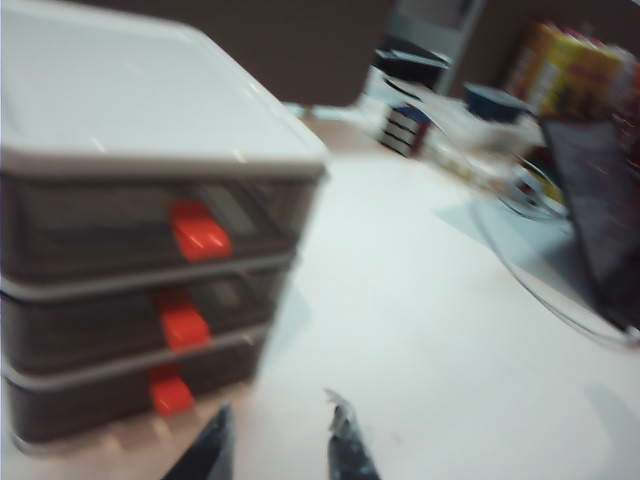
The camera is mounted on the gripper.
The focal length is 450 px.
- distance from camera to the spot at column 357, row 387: 31.0 centimetres.
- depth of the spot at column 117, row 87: 18.6 centimetres.
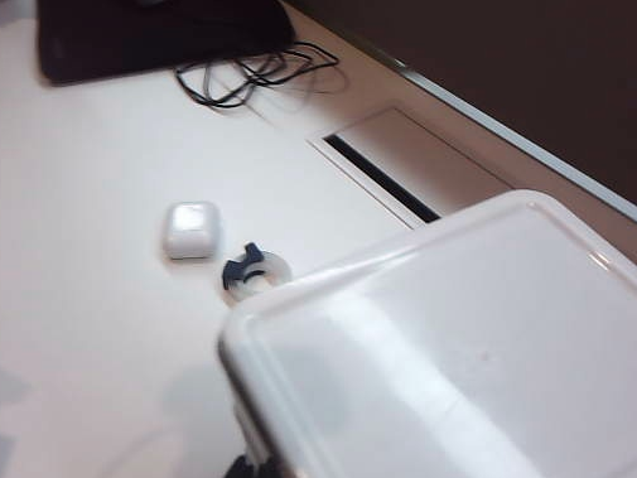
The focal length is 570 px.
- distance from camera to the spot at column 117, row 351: 39.9 centimetres.
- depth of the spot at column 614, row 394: 20.0 centimetres.
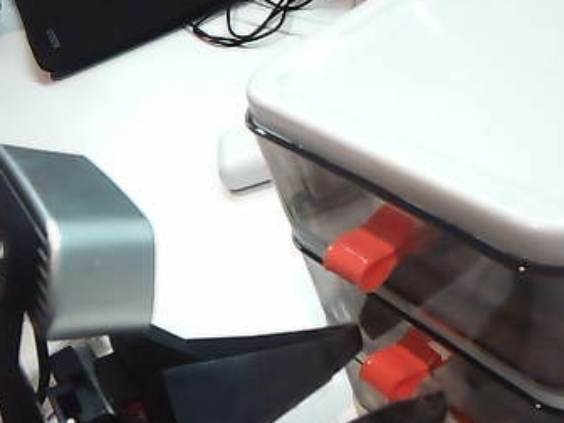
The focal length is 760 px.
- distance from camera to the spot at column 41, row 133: 64.1 centimetres.
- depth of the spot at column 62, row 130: 63.5 centimetres.
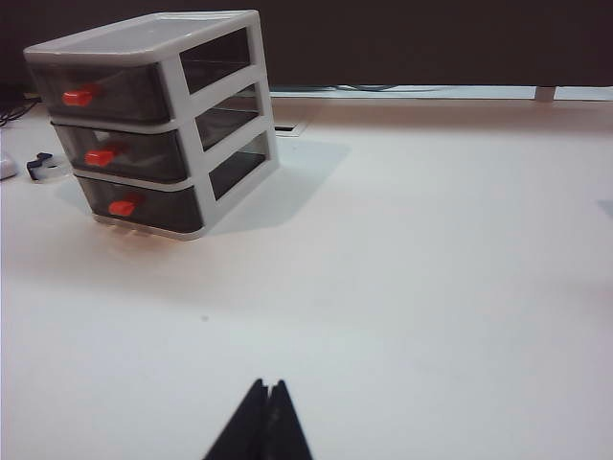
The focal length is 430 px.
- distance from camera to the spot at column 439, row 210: 39.9 centimetres.
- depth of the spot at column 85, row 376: 27.4 centimetres.
